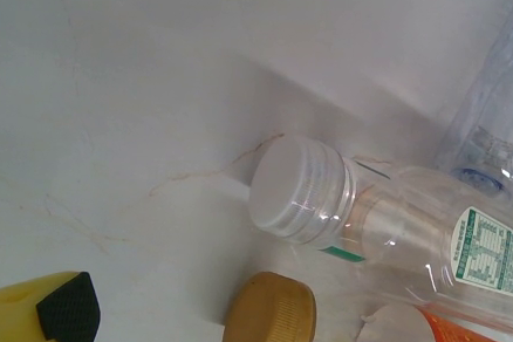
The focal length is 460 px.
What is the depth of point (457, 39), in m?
0.285
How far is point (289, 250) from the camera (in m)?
0.209
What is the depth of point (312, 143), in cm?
17.5
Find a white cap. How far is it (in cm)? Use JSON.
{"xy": [300, 190], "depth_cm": 16.3}
